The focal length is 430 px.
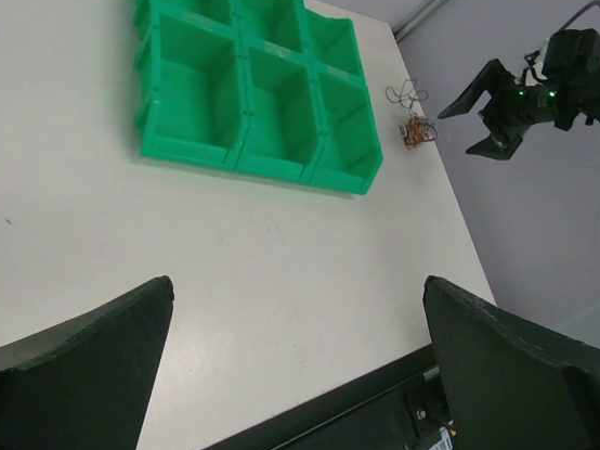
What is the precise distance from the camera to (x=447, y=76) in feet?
3.16

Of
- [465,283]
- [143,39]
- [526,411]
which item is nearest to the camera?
[526,411]

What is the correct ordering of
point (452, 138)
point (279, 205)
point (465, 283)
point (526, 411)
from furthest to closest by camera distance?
point (452, 138)
point (465, 283)
point (279, 205)
point (526, 411)

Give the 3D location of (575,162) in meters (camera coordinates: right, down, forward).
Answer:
(0.513, -0.117, 0.784)

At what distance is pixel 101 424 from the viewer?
0.10m

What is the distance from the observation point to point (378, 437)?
57.7cm

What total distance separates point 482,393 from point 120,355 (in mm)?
89

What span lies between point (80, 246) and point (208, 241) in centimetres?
14.7

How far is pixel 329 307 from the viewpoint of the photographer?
2.006 ft

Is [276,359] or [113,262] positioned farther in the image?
[276,359]

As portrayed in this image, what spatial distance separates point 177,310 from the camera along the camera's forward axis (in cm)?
48.0

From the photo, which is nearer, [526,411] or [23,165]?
[526,411]

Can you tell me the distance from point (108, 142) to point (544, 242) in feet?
2.62

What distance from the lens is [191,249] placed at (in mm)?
516

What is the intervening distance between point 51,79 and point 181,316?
0.31 m

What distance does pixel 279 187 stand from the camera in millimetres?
633

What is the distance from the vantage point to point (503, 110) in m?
0.67

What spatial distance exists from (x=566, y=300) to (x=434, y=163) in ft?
1.24

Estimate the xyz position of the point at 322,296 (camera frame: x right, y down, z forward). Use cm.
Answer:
(3.2, 10.3, 61.0)

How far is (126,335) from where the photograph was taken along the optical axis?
0.11m

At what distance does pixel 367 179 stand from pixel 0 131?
486 millimetres

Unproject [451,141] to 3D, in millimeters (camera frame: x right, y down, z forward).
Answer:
(344, -190, 969)

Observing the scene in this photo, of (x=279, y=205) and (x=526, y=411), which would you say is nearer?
(x=526, y=411)
